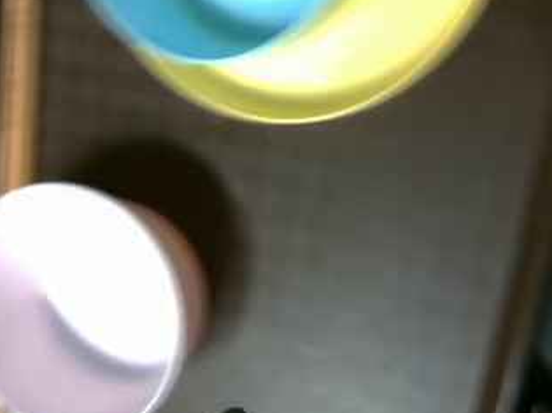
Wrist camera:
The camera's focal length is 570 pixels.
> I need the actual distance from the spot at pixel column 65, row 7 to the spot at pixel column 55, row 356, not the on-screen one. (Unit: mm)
181
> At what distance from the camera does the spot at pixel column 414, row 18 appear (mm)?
248
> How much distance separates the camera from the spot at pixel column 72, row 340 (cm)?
32.8
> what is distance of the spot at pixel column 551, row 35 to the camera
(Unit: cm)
23.3
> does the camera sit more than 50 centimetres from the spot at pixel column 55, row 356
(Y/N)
N
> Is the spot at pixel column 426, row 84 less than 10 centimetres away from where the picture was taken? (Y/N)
N
